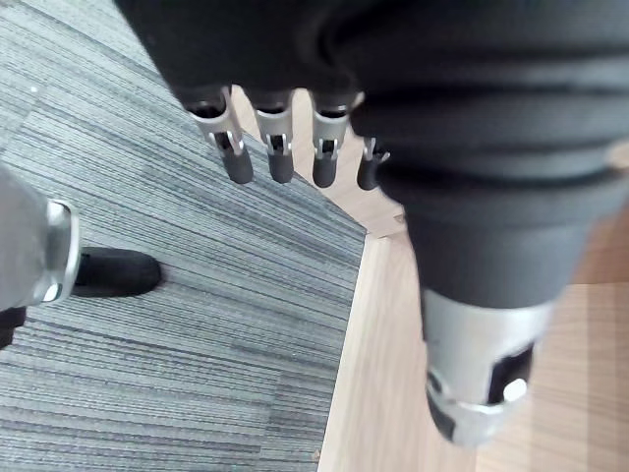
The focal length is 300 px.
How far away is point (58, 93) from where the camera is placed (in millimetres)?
426

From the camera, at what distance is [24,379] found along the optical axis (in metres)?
0.361

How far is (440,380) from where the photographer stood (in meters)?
0.066

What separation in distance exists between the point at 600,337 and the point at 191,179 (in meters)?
0.776

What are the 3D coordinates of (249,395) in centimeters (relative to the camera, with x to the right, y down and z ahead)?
(-12.3, 25.4, 49.3)

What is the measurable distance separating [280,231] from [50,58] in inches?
16.67

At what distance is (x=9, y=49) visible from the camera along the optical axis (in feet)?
1.322

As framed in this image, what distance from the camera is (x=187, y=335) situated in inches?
18.12

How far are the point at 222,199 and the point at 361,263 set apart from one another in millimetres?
314

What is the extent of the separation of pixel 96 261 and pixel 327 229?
0.387 metres

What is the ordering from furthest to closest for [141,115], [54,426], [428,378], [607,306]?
[607,306] → [141,115] → [54,426] → [428,378]

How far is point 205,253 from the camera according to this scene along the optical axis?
49.1 cm

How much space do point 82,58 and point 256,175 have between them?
11.97 inches

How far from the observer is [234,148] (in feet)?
0.472

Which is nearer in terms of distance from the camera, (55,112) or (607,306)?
(55,112)

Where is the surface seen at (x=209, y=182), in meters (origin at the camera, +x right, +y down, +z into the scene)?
(-0.195, -0.104, 0.512)

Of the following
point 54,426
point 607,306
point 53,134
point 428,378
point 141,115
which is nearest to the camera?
point 428,378

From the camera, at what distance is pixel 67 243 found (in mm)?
268

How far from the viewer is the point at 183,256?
47.3cm

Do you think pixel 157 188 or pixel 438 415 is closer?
pixel 438 415

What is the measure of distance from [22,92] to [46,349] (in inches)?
13.77

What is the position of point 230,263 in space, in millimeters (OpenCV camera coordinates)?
(-159, 34, 509)

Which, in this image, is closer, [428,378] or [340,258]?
[428,378]
